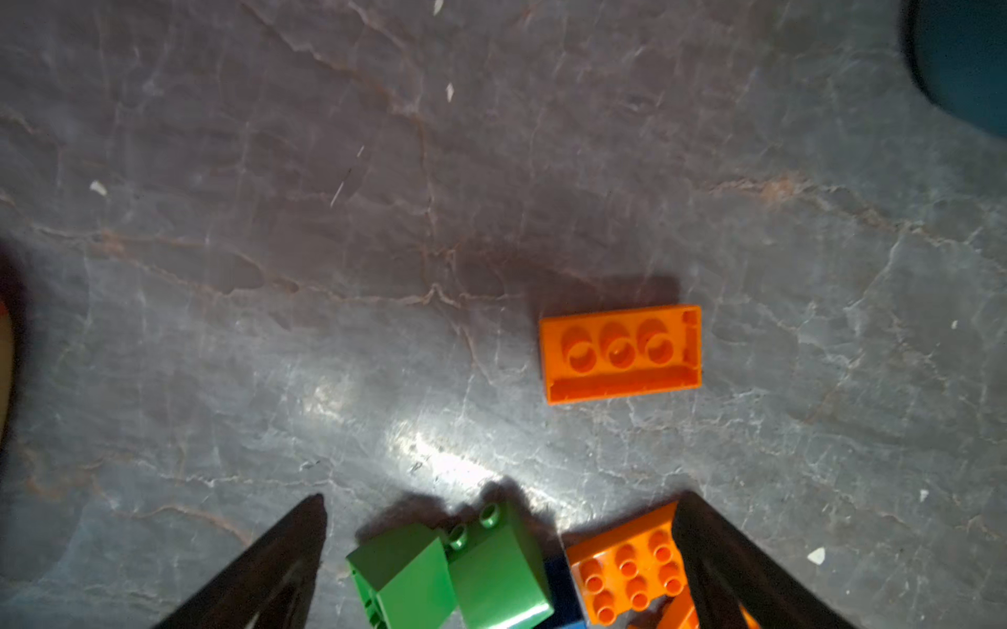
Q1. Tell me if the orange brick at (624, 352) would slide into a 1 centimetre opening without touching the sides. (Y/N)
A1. N

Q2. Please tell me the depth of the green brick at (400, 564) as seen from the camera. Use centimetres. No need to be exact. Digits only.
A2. 14

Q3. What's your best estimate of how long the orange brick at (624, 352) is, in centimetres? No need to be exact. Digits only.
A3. 6

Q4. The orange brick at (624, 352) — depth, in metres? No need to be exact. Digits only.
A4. 0.15

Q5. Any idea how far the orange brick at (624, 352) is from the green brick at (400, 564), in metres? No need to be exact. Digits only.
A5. 0.12

